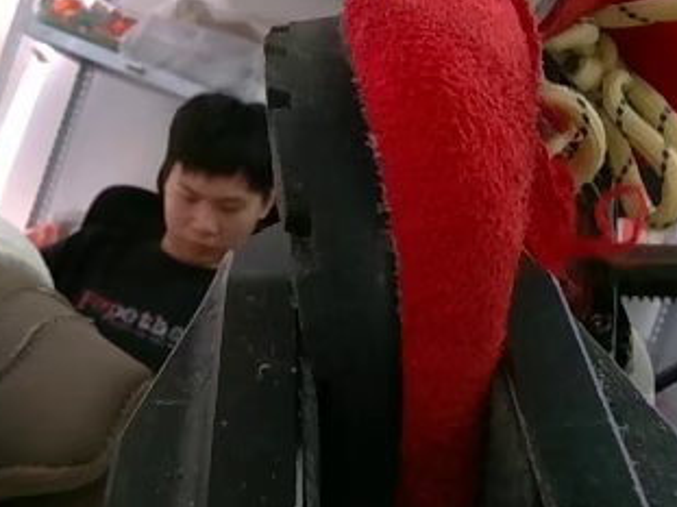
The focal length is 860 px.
From this vantage point, how far off is pixel (564, 314) in inches? -> 2.9 in
Which one is less deep in the scene, pixel (347, 75) or pixel (564, 212)? -> Pixel (347, 75)
Pick the nearer of pixel (493, 458) and pixel (614, 159). -> Pixel (493, 458)
What's the spatial distance between pixel (530, 307) and pixel (614, 159) in inches? -> 2.6 in
